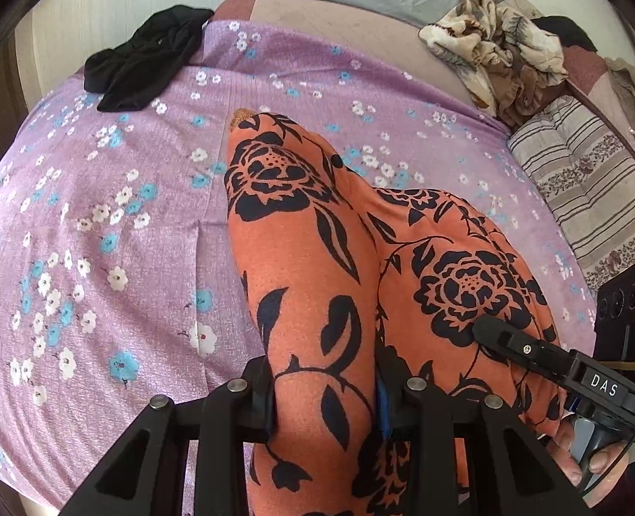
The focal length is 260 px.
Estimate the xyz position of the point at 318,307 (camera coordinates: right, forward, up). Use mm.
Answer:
(0, 90, -17)

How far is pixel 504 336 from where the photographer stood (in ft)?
0.402

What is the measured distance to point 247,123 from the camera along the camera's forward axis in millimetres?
154

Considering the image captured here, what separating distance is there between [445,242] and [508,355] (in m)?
0.091

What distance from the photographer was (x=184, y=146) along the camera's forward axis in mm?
287

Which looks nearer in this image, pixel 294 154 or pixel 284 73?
pixel 294 154

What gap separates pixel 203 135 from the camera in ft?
1.007

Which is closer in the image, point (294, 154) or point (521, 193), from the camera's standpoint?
point (294, 154)

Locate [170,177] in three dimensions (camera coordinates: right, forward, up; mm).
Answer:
(-168, 255, 93)

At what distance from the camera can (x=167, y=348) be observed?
16.4 centimetres

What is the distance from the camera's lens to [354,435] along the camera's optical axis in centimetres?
7.1

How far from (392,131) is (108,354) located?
496 mm

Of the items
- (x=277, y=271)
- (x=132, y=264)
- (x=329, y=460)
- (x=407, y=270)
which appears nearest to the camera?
(x=329, y=460)

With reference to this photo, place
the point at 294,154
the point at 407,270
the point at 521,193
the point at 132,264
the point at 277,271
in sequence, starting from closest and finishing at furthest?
the point at 277,271, the point at 294,154, the point at 407,270, the point at 132,264, the point at 521,193

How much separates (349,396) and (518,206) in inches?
20.58

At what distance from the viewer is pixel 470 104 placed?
517 millimetres

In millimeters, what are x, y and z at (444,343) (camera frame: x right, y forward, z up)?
(78, 140, -52)

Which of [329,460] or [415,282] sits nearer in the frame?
[329,460]

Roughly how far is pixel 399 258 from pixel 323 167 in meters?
0.079

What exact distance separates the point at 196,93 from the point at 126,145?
166 mm

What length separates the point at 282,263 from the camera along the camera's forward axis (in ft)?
0.323

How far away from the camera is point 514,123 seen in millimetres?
539

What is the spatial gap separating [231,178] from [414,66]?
1.904ft
